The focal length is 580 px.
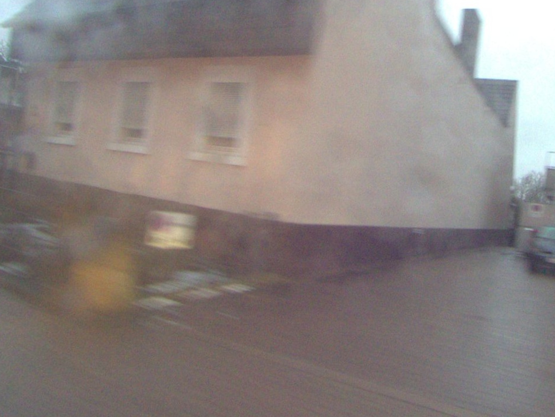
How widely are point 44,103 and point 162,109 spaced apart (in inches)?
168

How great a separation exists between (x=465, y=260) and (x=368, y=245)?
20.7 feet

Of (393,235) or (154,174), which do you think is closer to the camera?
(154,174)

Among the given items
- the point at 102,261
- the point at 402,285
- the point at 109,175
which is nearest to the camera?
the point at 102,261

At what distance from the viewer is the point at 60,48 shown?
42.1 feet

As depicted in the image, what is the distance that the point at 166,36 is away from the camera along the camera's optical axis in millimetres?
10595

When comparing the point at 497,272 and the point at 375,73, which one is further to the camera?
the point at 497,272

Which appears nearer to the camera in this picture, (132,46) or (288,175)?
(288,175)

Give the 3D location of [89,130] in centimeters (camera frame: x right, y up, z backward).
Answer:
(-387, 157, -1274)

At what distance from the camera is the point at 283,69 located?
363 inches

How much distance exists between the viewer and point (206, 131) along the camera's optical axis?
10.4 m

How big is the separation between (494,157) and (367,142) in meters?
17.8

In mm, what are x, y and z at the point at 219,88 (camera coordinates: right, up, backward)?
(-983, 1990, -10242)

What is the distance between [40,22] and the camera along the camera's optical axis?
1341cm

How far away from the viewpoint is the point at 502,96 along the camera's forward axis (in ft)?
99.6

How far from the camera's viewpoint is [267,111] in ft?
30.9

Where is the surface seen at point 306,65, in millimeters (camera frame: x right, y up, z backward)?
(460, 2132, -8972)

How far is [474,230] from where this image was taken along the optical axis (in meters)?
23.4

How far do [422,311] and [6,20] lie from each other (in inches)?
461

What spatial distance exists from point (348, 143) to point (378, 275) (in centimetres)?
252

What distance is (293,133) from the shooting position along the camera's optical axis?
357 inches

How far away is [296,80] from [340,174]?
2.01 m

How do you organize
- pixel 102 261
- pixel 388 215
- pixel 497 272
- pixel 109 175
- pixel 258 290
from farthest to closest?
1. pixel 497 272
2. pixel 388 215
3. pixel 109 175
4. pixel 258 290
5. pixel 102 261
